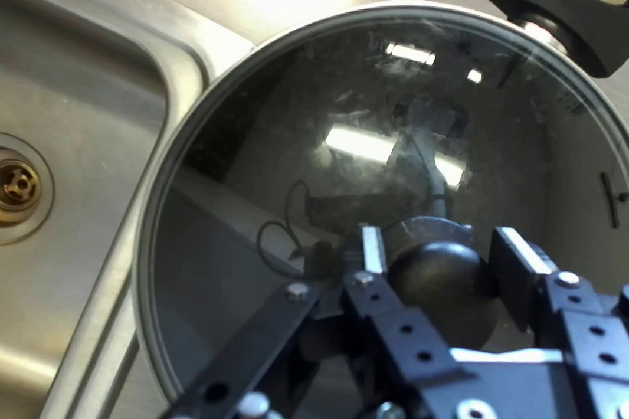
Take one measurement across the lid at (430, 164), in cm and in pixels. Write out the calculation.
True size ≈ 23.9 cm
Edges: (142, 232), (619, 120)
Apparent size = √((619 - 142)² + (232 - 120)²) = 490 px
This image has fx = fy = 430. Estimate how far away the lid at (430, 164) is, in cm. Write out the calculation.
Depth = focal length · true size / apparent size = 430 · 23.9 / 490 = 21.0 cm
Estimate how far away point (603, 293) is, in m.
0.219
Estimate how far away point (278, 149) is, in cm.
21.9
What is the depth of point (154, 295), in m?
0.210
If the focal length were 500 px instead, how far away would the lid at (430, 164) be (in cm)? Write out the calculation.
Depth = focal length · true size / apparent size = 500 · 23.9 / 490 = 24.4 cm
